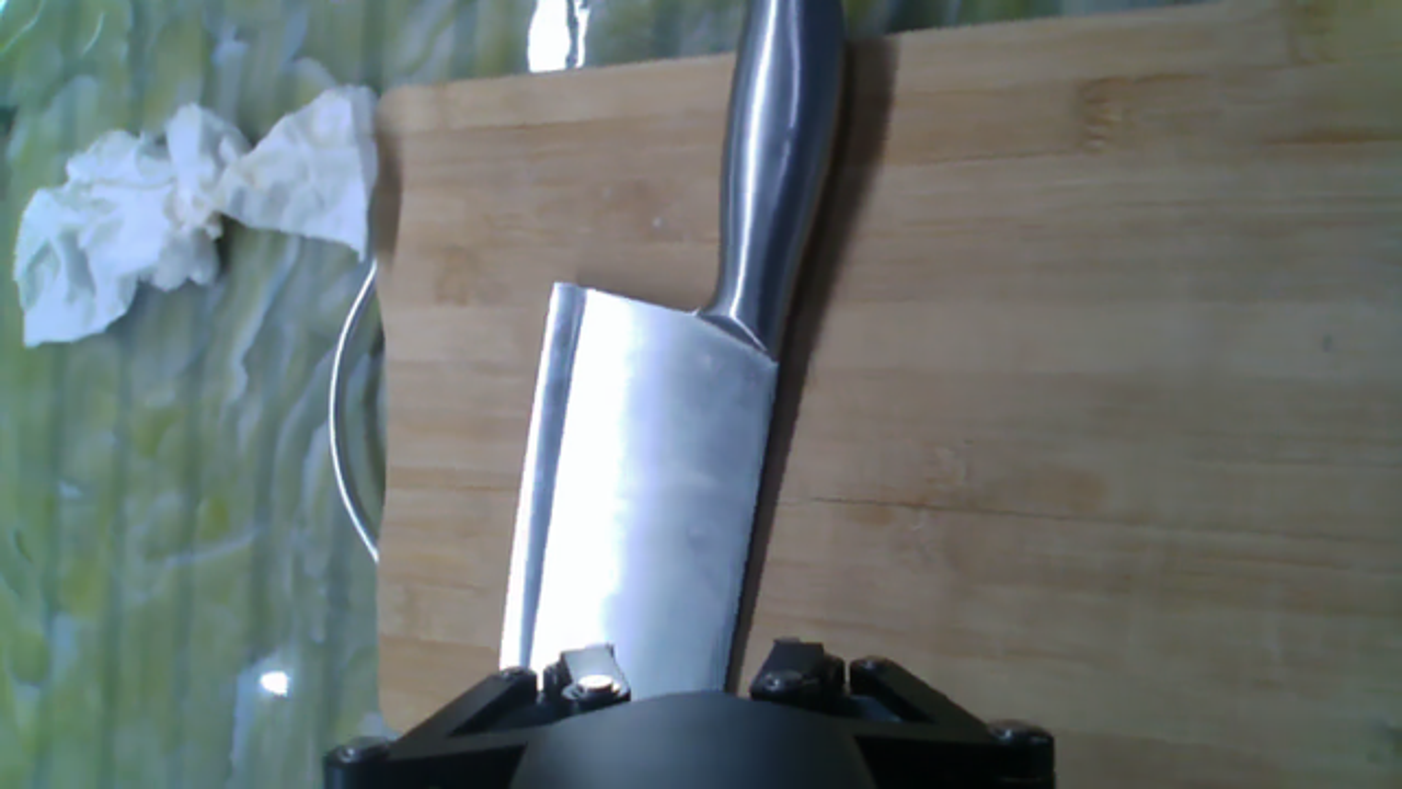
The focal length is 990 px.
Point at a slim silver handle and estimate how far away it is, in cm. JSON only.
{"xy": [785, 90], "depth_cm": 28.2}
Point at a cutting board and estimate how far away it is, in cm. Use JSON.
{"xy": [1083, 524], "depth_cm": 27.9}
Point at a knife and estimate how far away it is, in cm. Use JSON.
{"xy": [660, 375], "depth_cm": 31.4}
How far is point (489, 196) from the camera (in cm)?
34.1
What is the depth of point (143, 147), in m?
0.398
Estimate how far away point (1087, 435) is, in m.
0.277
